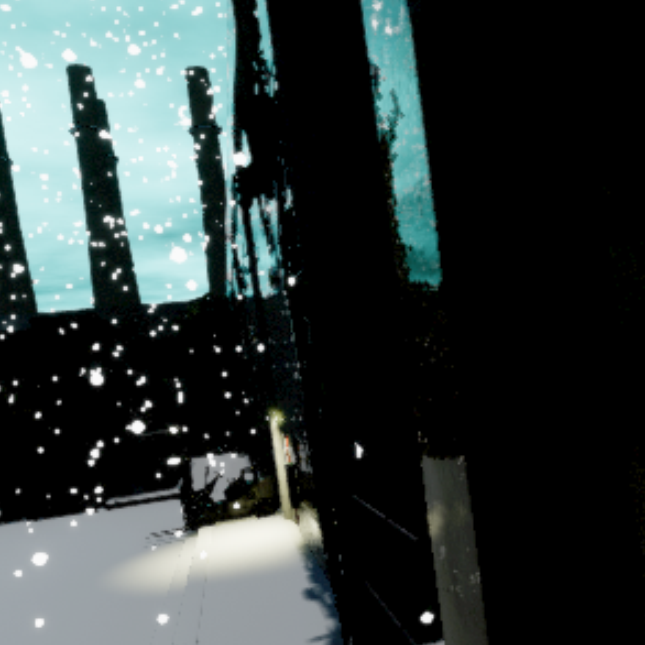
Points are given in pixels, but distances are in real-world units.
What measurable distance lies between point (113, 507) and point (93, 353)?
23.1 metres

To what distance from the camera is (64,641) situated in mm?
11930

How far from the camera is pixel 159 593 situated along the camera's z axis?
1418 centimetres

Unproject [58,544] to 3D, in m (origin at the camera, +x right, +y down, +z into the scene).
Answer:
(-7.79, 6.93, 22.51)

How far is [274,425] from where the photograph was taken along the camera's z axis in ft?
62.9

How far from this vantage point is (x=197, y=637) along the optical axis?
32.8 ft

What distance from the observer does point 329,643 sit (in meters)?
8.76

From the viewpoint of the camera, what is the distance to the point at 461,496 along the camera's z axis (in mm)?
3543

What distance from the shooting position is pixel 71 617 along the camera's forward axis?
44.1 feet

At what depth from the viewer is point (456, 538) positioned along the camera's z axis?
3691mm

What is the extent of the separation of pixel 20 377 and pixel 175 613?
29935mm

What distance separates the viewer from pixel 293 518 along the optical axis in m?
18.3

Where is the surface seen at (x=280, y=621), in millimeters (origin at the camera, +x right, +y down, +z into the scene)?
(-590, 4403, 10057)

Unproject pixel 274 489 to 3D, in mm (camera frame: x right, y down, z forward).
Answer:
(-1289, 4887, 20181)
